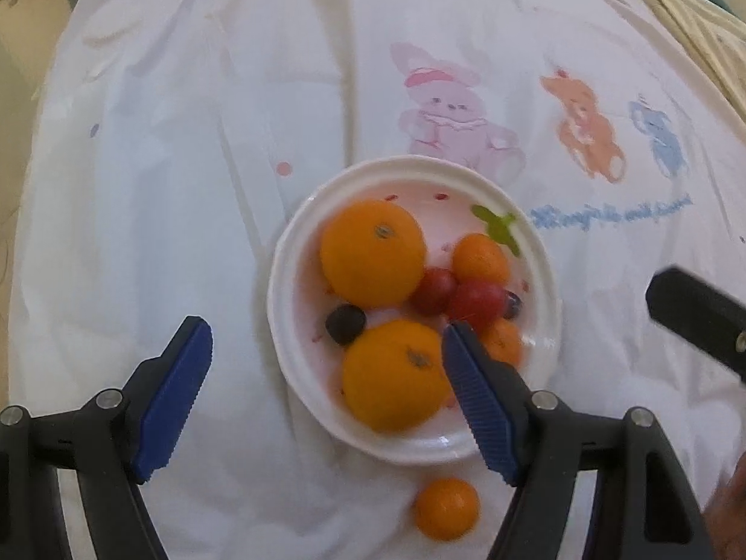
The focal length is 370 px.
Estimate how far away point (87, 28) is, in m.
0.253
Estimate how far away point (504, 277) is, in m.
0.217
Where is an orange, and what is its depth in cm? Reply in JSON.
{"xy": [372, 247], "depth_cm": 19.2}
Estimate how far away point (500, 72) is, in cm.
32.2
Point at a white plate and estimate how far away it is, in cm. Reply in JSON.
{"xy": [436, 190], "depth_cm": 25.6}
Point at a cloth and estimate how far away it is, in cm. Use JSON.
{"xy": [248, 34], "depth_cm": 29.1}
